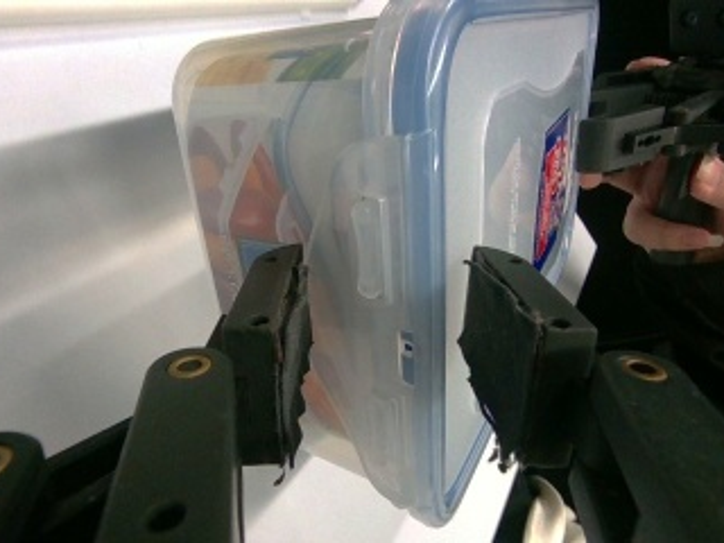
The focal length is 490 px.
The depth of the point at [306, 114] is 3.8 inches.
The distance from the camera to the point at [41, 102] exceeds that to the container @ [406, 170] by 3.2 inches.
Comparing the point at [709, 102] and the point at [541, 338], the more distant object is the point at [709, 102].
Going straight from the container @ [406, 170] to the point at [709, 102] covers 8.5 inches.
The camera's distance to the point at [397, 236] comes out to 3.6 inches.
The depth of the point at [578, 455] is 3.1 inches.
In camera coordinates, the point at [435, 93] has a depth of 3.4 inches.
